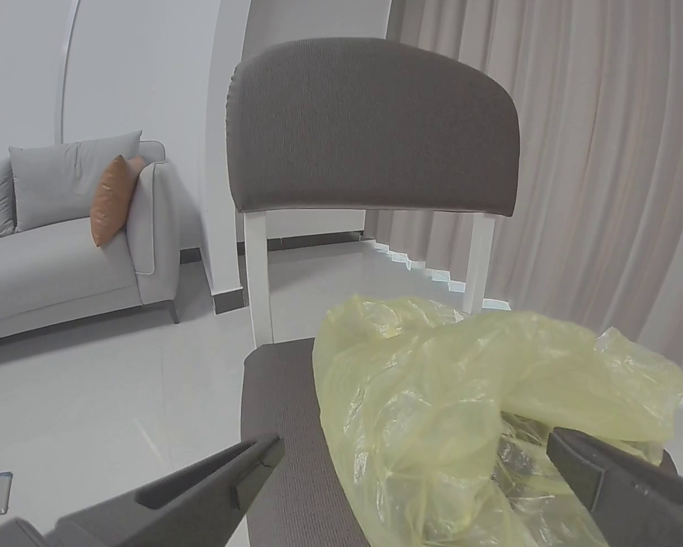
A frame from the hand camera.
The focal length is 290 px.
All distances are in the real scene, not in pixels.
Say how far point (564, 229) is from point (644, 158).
about 46.6 centimeters
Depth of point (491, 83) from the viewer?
about 32.8 centimeters
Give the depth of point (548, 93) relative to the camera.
about 99.9 centimeters
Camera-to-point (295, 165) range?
about 29.4 centimeters
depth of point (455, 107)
about 32.1 centimeters
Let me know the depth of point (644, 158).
about 67.6 centimeters
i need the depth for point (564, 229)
about 104.0 centimeters
